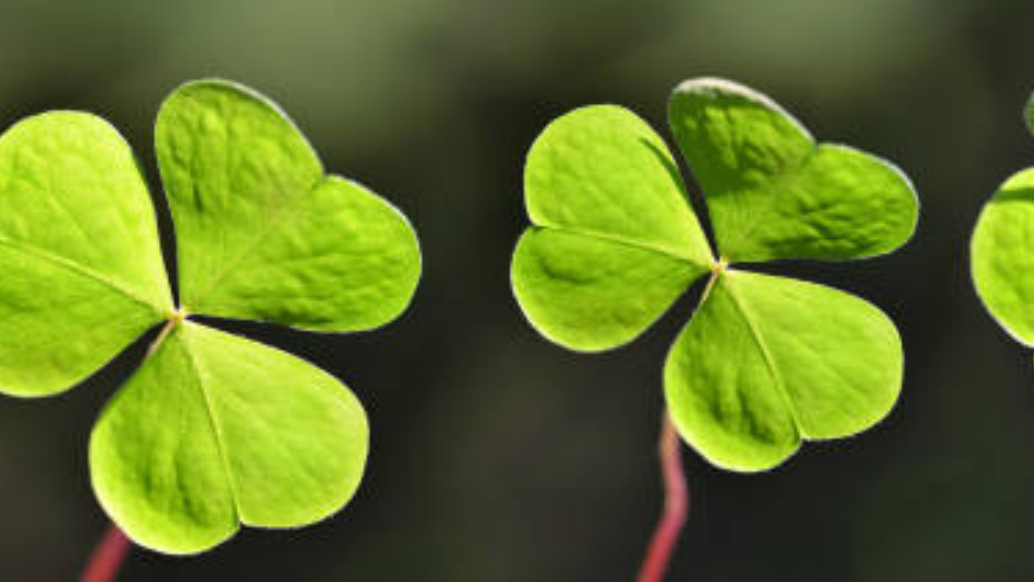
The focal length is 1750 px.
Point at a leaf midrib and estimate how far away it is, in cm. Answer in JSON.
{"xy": [213, 423], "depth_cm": 9.8}
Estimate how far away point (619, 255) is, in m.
0.10
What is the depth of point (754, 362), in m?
0.10
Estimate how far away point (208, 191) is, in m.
0.10
